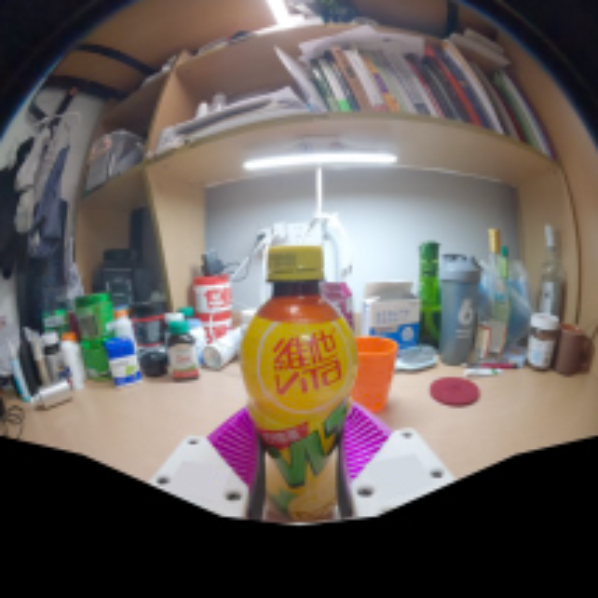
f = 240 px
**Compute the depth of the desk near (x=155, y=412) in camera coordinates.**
The picture puts the desk near (x=155, y=412) at a depth of 0.291 m.

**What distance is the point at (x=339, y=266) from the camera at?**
From the viewpoint of this photo, the point at (x=339, y=266) is 0.720 m away.

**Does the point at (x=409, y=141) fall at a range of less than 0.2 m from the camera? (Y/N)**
N

